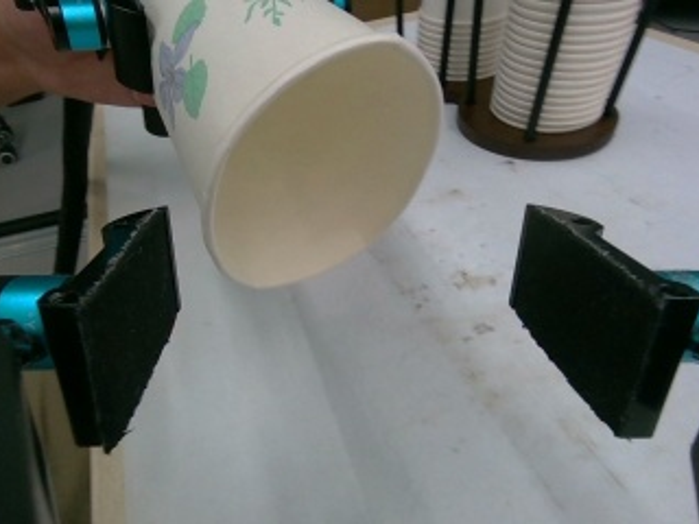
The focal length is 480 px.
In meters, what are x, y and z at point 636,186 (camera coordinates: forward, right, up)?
(0.297, 0.170, 0.045)

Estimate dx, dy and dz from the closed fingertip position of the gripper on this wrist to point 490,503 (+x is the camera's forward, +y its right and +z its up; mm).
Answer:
(53, 49, -76)

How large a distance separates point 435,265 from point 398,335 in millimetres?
51

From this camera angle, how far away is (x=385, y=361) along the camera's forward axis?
20.9cm

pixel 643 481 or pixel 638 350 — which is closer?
pixel 638 350

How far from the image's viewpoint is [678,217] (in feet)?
0.898

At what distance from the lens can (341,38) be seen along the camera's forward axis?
0.301 feet

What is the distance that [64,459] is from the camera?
11.31 inches

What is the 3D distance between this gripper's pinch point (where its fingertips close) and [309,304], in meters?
0.125

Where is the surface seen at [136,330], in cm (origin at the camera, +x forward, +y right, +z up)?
(8.4, -3.9, -1.3)

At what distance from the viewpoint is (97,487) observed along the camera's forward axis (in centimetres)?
17.0

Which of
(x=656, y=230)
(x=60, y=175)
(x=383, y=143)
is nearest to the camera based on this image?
(x=383, y=143)

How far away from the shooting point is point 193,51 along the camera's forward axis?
4.11 inches

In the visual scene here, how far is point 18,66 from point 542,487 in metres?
0.315

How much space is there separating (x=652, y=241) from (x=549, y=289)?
19.9cm

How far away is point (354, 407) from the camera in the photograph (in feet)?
0.635

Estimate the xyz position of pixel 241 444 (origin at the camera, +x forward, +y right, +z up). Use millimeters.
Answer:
(182, -42, -71)

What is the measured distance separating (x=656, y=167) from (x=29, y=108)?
236.8 centimetres

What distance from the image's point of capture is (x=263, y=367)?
0.208 m

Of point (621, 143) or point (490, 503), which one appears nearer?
point (490, 503)

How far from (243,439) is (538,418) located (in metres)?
0.114

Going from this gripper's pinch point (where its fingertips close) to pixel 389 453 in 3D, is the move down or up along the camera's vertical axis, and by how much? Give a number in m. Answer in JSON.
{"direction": "down", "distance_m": 0.065}

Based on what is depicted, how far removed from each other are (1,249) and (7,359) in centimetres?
151.2

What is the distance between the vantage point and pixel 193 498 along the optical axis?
167mm

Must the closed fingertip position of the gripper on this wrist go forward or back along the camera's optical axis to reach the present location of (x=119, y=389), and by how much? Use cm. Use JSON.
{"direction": "back", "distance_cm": 3.6}

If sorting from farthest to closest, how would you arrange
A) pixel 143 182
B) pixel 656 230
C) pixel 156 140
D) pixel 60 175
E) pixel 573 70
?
pixel 60 175
pixel 156 140
pixel 143 182
pixel 573 70
pixel 656 230
